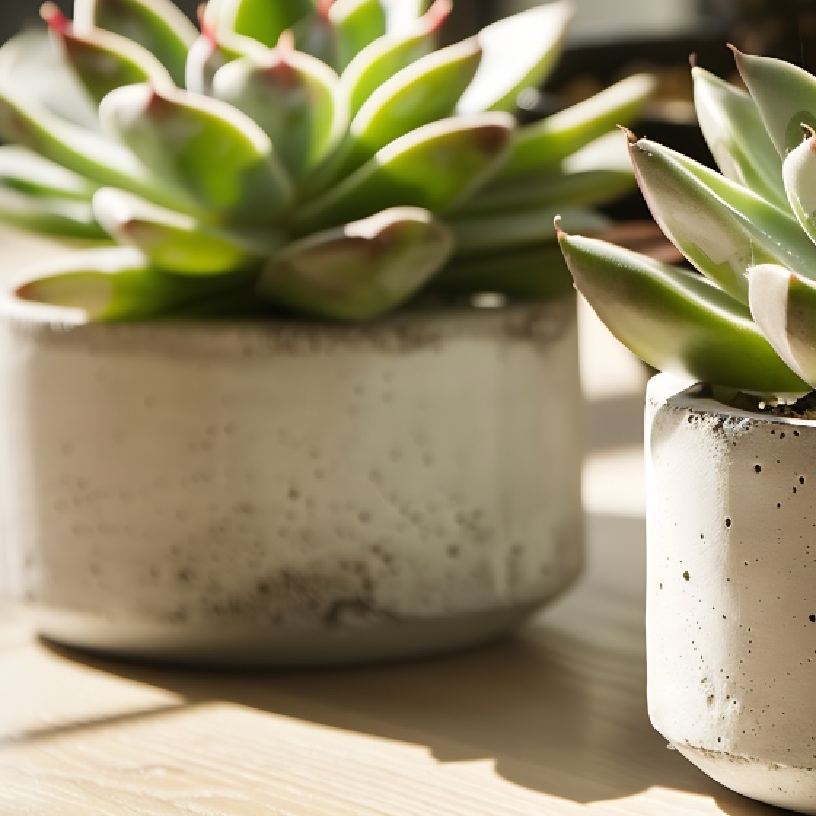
Tell me the distance from the viewpoint to the pot base near (279, 640).

18.6 in

Looking at this photo, what's the depth of the speckled concrete pot near (274, 477)?

18.6 in

In this picture, how far from the camera is point (153, 499)?

18.5 in

What's the distance between the pot base near (279, 640) and point (223, 477)?

1.1 in

What is the direct line distance between the speckled concrete pot near (274, 477) and point (207, 228)?

1.7 in

Find the depth of point (188, 436).

18.5 in

